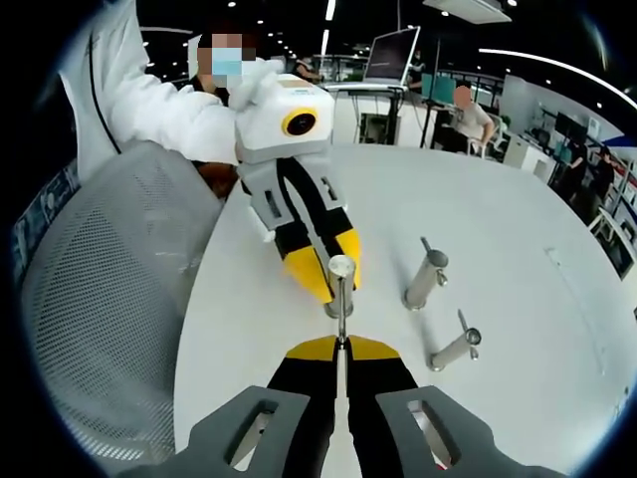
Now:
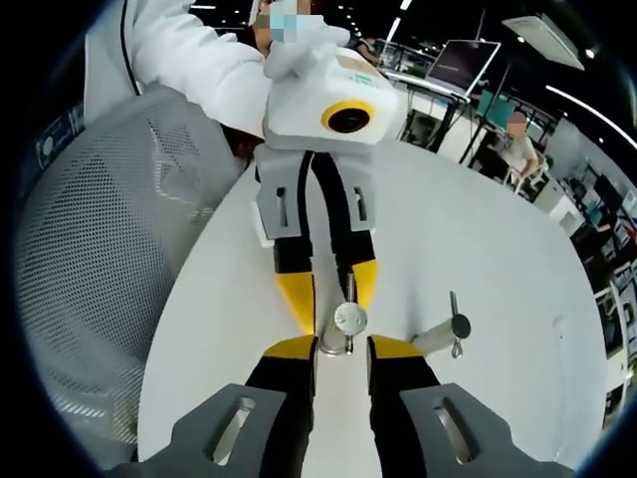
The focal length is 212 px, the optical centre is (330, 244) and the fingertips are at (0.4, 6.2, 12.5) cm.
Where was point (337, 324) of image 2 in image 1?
[331, 269]
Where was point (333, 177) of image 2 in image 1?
[302, 174]
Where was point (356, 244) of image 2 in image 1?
[334, 220]
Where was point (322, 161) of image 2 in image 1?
[290, 165]
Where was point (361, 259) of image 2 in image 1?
[341, 230]
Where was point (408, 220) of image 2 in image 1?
[376, 203]
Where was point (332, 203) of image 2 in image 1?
[306, 195]
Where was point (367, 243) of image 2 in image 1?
[343, 217]
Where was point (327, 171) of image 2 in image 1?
[296, 172]
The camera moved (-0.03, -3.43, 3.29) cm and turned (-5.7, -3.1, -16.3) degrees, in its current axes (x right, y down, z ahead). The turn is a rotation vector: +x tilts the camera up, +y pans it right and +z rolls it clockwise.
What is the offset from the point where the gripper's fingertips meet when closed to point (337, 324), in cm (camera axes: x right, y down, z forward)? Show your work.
In image 1: (331, 269)
Lens distortion: small
Without the rotation = (331, 269) rotated by (5.7, 3.1, 16.3) degrees = (338, 249)
Parallax in y = 249 - 324 = -75 px
Pixels from centre = 249 - 244 = 5 px
Depth = (focal length * move down - pixels from centre * move ahead) / parallax = (212 * (-3.43) - 5 * 3.29) / (-75) = (-727.16 - 16.45) / (-75) = -743.61 / (-75) = 9.9 cm
Right of the camera: about 0.3 cm
Down from the camera: about 3.9 cm
Offset = (right, down, depth) - fingertips = (0.3, 3.9, 9.9) - (0.4, 6.2, 12.5) = (-0.1, -2.3, -2.6) cm
Is that point where the fingertips would close? no
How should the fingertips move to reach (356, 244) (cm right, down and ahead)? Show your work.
In image 1: (334, 220)
Lens distortion: small
Without the rotation = (334, 220) rotated by (5.7, 3.1, 16.3) degrees = (355, 202)
Parallax in y = 202 - 244 = -42 px
Pixels from centre = 202 - 244 = -42 px
Depth = (focal length * move down - pixels from centre * move ahead) / parallax = (212 * (-3.43) - (-42) * 3.29) / (-42) = (-727.16 - (-138.18)) / (-42) = -588.98 / (-42) = 14.0 cm
Right of the camera = (x - centre x) * depth / focal length = (356 - 330) * 14.0 / 212 = 1.7 cm
Down from the camera = (y - centre y) * depth / focal length = (244 - 244) * 14.0 / 212 = 0.0 cm
Offset = (right, down, depth) - fingertips = (1.7, 0.0, 14.0) - (0.4, 6.2, 12.5) = (1.3, -6.2, 1.5) cm
Is that point where the fingertips would close? no
